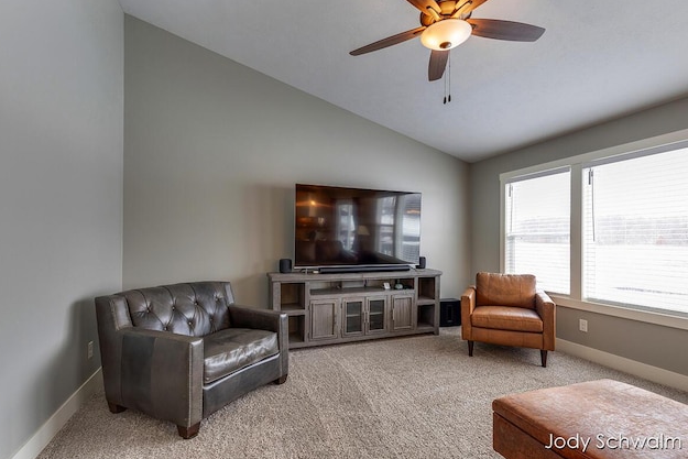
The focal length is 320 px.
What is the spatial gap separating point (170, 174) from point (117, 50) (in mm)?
1215

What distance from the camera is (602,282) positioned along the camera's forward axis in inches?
126

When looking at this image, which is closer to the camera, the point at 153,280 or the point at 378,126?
the point at 153,280

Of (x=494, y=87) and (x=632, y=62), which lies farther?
(x=494, y=87)

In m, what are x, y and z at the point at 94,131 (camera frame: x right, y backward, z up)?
(-1.99, -2.57, 0.78)

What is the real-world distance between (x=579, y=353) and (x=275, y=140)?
4070mm

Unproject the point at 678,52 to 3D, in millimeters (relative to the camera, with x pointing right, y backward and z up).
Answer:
(2301, -2215, 1220)

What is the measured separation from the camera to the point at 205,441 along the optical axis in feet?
6.21

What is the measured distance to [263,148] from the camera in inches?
151

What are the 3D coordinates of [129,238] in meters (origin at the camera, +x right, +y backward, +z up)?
(-2.17, -3.27, -0.09)

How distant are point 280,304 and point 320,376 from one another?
37.4 inches

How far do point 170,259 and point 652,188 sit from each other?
4645 millimetres

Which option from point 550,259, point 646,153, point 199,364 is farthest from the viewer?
point 550,259

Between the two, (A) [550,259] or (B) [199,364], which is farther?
(A) [550,259]

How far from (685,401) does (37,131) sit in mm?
4668

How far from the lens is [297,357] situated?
326 centimetres

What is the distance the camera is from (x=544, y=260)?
12.5 ft

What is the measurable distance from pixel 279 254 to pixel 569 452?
314cm

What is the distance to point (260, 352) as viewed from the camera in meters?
2.41

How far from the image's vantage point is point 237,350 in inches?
88.4

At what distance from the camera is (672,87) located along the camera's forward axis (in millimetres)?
2544

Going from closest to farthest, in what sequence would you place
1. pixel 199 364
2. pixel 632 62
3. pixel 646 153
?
1. pixel 199 364
2. pixel 632 62
3. pixel 646 153

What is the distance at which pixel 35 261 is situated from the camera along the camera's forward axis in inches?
71.3
